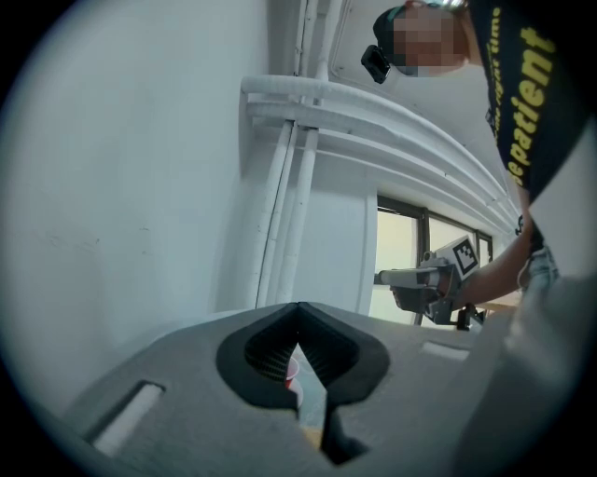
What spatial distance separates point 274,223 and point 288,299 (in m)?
0.437

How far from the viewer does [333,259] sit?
1017 mm

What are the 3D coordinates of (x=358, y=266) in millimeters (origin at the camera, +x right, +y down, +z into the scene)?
(482, 245, 1021)

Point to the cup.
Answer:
(291, 374)

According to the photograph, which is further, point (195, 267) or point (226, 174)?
point (226, 174)

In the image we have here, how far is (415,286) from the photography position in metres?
0.170

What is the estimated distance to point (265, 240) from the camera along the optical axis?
776mm

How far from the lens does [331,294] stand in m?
0.976

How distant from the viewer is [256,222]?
100.6cm

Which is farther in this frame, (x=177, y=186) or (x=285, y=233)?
(x=285, y=233)

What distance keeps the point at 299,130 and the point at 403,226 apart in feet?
5.028

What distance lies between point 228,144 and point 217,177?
22.8cm

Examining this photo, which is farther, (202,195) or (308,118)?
(308,118)

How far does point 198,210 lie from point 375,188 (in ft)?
4.384

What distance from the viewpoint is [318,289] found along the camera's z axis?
0.975 metres

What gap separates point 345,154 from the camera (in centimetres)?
117.2

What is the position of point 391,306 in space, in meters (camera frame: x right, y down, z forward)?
(1.056, 0.789, 1.293)

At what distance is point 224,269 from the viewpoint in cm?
93.0
